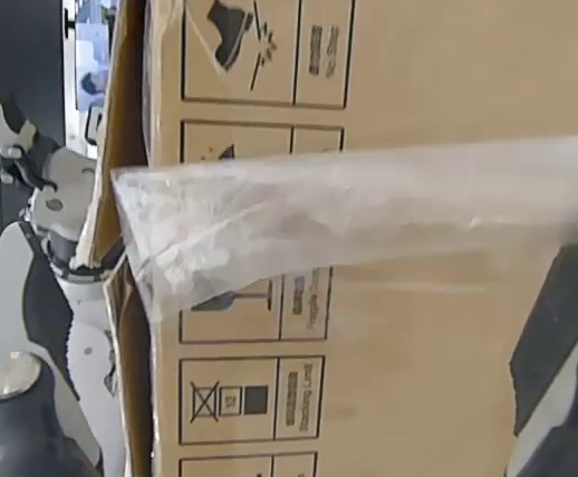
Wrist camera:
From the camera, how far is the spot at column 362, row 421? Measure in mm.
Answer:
194 mm
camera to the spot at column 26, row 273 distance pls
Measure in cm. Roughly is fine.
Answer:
11 cm
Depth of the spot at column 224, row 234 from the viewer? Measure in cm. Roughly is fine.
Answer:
12 cm
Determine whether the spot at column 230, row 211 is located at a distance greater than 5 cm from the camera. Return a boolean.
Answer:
True
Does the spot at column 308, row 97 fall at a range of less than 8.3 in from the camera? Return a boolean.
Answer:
True
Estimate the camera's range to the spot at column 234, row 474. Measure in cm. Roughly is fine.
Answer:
20 cm
